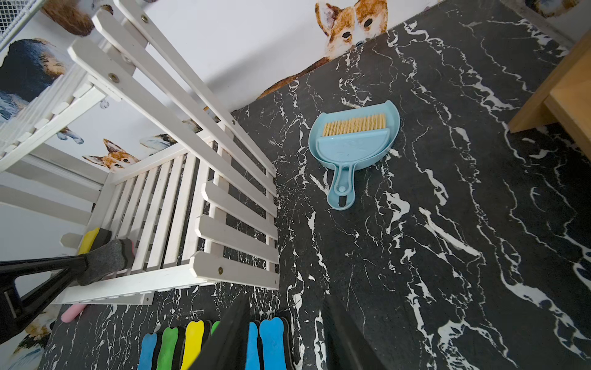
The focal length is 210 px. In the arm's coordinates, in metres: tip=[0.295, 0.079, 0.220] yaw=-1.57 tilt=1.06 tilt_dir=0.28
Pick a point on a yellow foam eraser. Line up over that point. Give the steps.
Yellow foam eraser: pixel (195, 328)
Spot straight below the gripper: (361, 314)
Offset right in the image ≈ -0.252 m
Offset up in the image ≈ -0.018 m
Image right, in the arm's axes = (cos(yaw), sin(yaw)) = (cos(-1.57), sin(-1.57)) = (0.001, -1.000)
Image up, in the arm's axes = (-sin(yaw), cos(yaw)) = (1.000, 0.001)
Move = offset right × image right + offset up × image up = -0.252 × (0.001, -1.000) + (-0.018) × (1.000, 0.001) = (-0.018, 0.252) m
Goal = tip + move = (0.295, 0.079) + (-0.018, 0.252) = (0.277, 0.331) m
Length of the move = √((-0.018)² + 0.252²) = 0.253 m
Lined up to begin with (within 0.02 m)? 0.253 ≥ 0.02, so no
